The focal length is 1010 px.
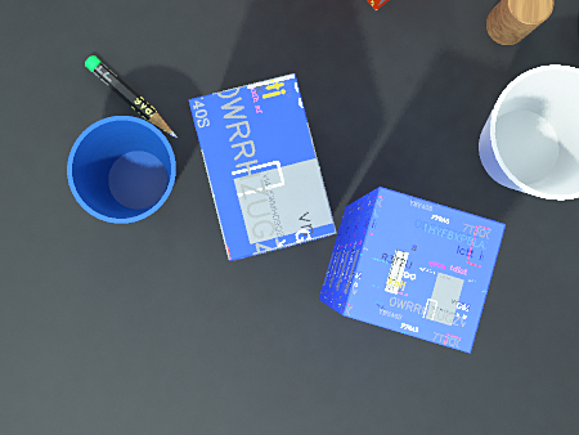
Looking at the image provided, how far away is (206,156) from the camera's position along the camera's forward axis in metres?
0.566

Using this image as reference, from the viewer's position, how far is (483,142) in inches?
27.61

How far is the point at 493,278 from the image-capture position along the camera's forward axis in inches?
28.98

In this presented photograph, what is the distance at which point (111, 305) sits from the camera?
2.384 ft

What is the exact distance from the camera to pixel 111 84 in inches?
28.49

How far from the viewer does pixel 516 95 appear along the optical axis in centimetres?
69.3

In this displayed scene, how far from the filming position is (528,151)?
0.737 metres

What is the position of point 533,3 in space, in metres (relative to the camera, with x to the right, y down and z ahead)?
(0.164, -0.144, 0.675)

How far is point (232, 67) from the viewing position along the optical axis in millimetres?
736

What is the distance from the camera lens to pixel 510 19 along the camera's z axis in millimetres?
686
